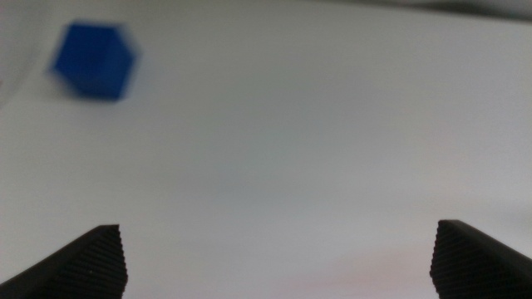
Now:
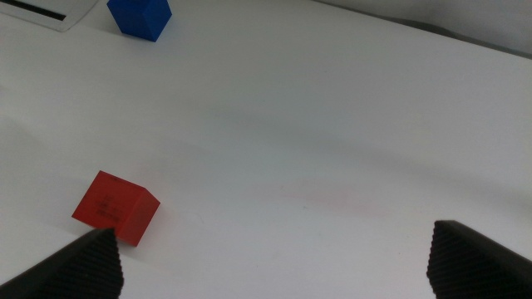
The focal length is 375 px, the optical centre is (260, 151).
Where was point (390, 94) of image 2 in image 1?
[411, 114]
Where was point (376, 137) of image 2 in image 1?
[411, 177]
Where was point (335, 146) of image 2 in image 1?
[364, 201]
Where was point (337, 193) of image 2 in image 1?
[384, 264]
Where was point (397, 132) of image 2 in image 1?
[433, 164]
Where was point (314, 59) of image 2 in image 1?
[308, 86]
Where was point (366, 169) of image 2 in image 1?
[410, 224]
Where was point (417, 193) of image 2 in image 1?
hidden
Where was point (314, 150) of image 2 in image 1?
[341, 213]
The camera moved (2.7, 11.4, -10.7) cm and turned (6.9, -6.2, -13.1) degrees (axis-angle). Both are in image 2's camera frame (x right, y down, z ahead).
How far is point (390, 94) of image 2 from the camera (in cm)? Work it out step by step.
Match in image 1: (411, 114)
Lens distortion: small
Corrected for the turn = (411, 114) rotated by (-6.9, 6.2, 13.1) degrees = (460, 200)
Parallax in y = 200 - 94 = 106 px
Pixels from centre = 200 - 151 = 49 px
Depth = (focal length * move down - pixels from centre * move ahead) / parallax = (375 * 11.4 - 49 * (-10.7)) / 106 = (4275 - (-524.3)) / 106 = 4799.3 / 106 = 45.3 cm
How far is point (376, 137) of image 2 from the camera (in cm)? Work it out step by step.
Match in image 1: (411, 177)
Lens distortion: small
Corrected for the turn = (411, 177) rotated by (-6.9, 6.2, 13.1) degrees = (448, 266)
Parallax in y = 266 - 137 = 129 px
Pixels from centre = 266 - 151 = 115 px
Depth = (focal length * move down - pixels from centre * move ahead) / parallax = (375 * 11.4 - 115 * (-10.7)) / 129 = (4275 - (-1230.5)) / 129 = 5505.5 / 129 = 42.7 cm
